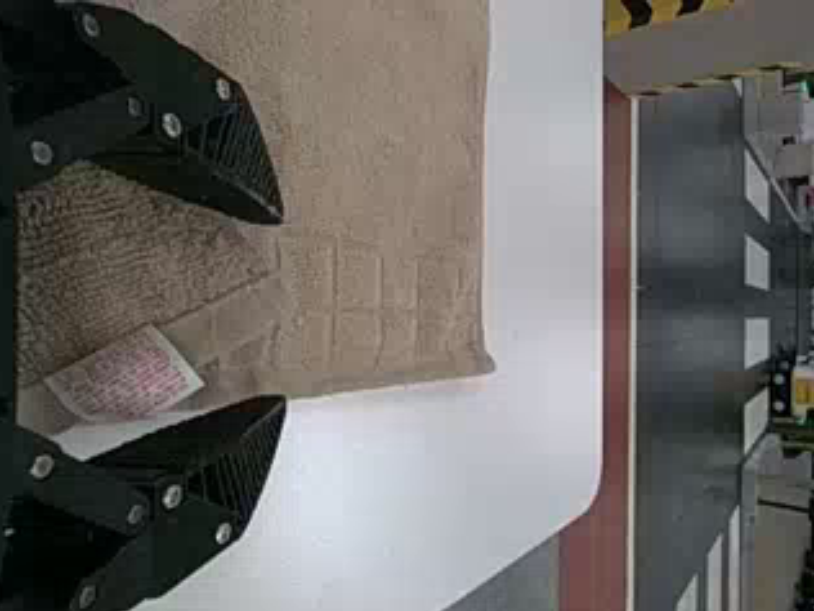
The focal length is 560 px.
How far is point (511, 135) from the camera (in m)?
0.397
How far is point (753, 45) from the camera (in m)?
2.304
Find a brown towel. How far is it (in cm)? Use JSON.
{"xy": [369, 168], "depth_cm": 27.6}
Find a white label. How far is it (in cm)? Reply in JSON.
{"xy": [130, 377], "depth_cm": 18.8}
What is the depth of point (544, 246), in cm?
43.7
